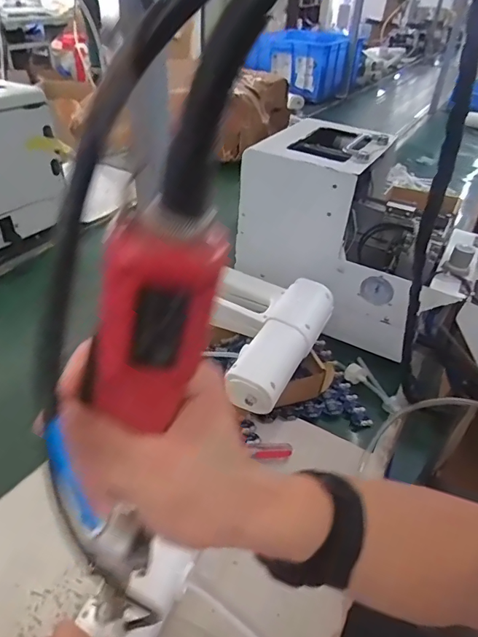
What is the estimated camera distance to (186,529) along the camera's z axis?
18.8 centimetres

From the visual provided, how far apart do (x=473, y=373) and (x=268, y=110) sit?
44.45 inches

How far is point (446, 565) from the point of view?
12.26 inches

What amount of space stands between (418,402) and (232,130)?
101.9 centimetres

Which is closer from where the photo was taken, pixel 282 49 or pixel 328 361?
pixel 328 361

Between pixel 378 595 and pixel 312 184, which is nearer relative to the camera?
pixel 378 595

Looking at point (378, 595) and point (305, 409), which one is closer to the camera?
point (378, 595)

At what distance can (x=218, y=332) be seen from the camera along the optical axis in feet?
2.181

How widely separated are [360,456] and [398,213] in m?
0.358

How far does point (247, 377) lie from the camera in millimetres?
501

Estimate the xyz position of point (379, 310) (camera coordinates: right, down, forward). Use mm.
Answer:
(210, -12, 663)

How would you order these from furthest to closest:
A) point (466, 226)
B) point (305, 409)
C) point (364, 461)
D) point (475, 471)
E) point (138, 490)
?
point (466, 226)
point (475, 471)
point (305, 409)
point (364, 461)
point (138, 490)

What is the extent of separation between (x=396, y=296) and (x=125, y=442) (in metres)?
0.540

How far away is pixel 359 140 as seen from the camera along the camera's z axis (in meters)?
0.723

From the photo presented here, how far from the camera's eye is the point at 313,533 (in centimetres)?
23.5

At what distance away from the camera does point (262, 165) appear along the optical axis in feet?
2.073

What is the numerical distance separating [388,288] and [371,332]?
0.085 metres

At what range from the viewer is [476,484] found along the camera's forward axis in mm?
799

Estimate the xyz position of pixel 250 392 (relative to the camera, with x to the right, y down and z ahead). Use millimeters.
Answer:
(13, 84, 503)

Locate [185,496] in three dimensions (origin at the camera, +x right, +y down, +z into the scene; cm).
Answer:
(-2.2, 7.5, 18.7)

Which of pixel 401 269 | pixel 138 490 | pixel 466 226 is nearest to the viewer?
pixel 138 490

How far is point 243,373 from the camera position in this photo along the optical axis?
50.3 cm

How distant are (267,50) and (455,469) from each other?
1813 mm
